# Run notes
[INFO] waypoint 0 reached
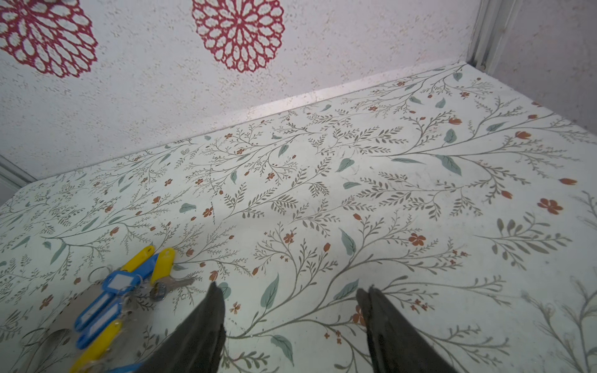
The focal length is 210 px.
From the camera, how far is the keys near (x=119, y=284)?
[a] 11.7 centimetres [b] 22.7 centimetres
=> [b] 22.7 centimetres
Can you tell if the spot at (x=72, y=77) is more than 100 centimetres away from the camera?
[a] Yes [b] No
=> [b] No
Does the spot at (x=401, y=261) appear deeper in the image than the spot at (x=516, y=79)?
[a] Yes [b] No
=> [b] No
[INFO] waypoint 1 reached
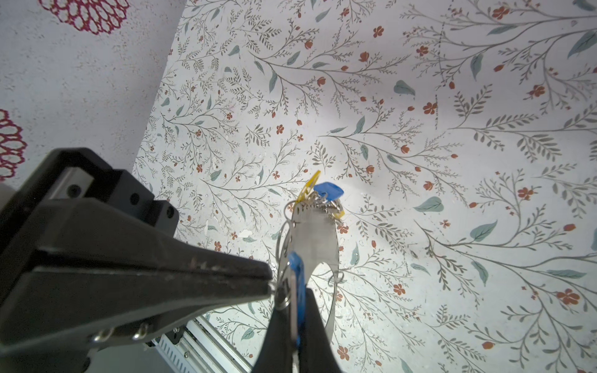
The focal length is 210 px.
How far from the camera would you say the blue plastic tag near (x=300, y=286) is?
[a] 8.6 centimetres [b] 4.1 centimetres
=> [a] 8.6 centimetres
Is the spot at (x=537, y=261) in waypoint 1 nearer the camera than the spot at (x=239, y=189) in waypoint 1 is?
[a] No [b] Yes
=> [b] Yes
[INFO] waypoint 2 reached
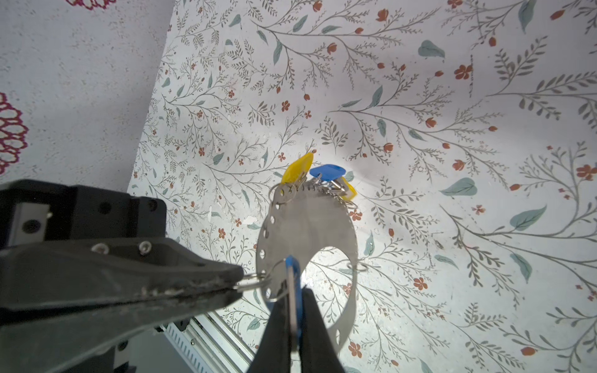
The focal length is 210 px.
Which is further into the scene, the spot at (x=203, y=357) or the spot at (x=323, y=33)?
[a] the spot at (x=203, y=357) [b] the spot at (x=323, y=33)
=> [a] the spot at (x=203, y=357)
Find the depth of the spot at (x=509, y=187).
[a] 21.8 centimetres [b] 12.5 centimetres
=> [a] 21.8 centimetres
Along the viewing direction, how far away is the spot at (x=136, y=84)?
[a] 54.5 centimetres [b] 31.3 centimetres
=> [a] 54.5 centimetres
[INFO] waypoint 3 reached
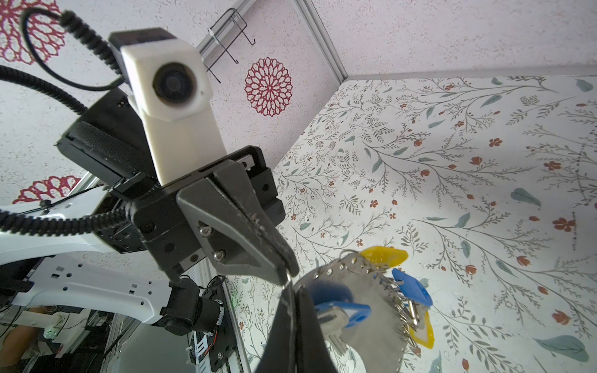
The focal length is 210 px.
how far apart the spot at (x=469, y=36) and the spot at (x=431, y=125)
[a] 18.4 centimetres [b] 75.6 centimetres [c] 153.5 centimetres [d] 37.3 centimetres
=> [a] 18.4 centimetres
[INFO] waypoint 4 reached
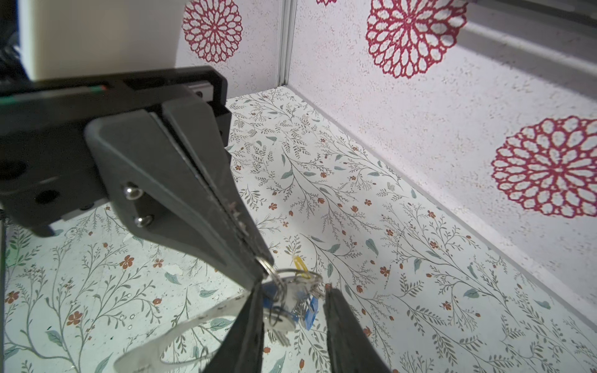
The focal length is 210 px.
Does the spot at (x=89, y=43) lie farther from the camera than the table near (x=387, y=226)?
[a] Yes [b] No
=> [b] No
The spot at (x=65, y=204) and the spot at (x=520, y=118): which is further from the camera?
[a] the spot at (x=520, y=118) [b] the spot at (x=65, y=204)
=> [a] the spot at (x=520, y=118)
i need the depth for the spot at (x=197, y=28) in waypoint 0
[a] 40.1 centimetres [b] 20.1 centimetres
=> [a] 40.1 centimetres
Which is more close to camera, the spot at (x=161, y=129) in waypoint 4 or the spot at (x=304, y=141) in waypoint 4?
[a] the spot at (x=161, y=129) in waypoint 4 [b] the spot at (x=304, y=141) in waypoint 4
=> [a] the spot at (x=161, y=129) in waypoint 4
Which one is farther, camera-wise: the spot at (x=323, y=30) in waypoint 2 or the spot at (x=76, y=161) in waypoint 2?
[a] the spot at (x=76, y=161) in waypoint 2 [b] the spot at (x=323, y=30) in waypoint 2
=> [a] the spot at (x=76, y=161) in waypoint 2
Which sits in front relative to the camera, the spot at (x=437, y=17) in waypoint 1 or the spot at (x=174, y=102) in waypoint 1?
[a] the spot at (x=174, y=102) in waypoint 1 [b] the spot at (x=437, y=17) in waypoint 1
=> [b] the spot at (x=437, y=17) in waypoint 1
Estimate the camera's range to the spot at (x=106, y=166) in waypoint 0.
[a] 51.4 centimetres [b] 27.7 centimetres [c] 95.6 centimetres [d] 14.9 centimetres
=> [a] 51.4 centimetres
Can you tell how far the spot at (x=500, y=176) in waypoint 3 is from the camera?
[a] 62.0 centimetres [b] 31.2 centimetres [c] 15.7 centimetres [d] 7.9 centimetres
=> [b] 31.2 centimetres
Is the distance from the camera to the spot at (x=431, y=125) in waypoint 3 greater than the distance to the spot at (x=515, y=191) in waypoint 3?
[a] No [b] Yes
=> [b] Yes
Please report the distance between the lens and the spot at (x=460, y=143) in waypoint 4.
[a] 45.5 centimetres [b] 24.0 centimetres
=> [a] 45.5 centimetres
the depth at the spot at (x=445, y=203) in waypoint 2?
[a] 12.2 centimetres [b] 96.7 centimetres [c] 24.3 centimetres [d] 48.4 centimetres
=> [c] 24.3 centimetres
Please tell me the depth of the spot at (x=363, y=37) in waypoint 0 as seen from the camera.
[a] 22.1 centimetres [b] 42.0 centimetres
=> [b] 42.0 centimetres
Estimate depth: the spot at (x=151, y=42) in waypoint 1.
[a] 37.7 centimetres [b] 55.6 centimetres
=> [b] 55.6 centimetres
